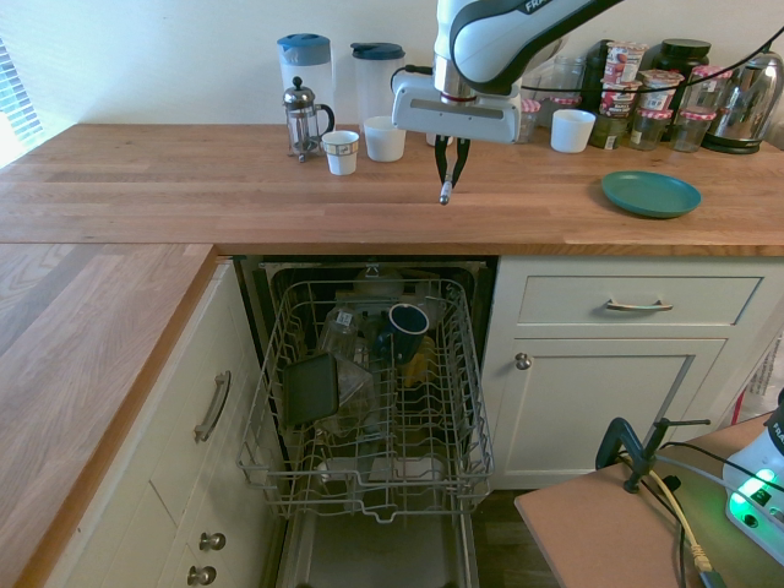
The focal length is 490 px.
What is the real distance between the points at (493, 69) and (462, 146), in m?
0.24
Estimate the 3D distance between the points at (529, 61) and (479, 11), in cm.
7.6
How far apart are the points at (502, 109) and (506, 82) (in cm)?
16.9
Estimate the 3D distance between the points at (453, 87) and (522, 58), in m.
0.17
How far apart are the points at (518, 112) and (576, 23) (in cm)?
22.1
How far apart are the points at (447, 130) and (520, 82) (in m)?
0.12
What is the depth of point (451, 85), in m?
0.68
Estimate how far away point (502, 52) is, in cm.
52.4
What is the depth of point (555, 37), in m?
0.50
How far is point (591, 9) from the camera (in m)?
0.47
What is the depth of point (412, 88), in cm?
72.1
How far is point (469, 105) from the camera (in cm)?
72.2
